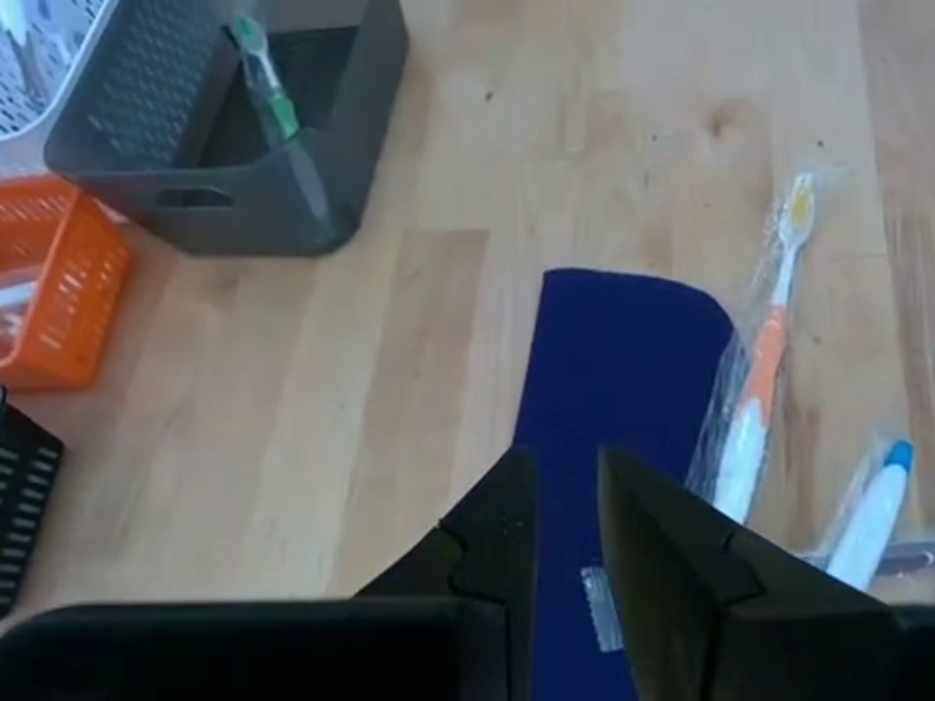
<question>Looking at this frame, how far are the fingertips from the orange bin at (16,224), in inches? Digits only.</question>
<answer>15.6</answer>
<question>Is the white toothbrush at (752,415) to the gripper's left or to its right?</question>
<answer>right</answer>
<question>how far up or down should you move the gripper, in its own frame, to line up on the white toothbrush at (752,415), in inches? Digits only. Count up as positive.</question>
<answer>-2.1</answer>
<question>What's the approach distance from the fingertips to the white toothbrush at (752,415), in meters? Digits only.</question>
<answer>0.134</answer>
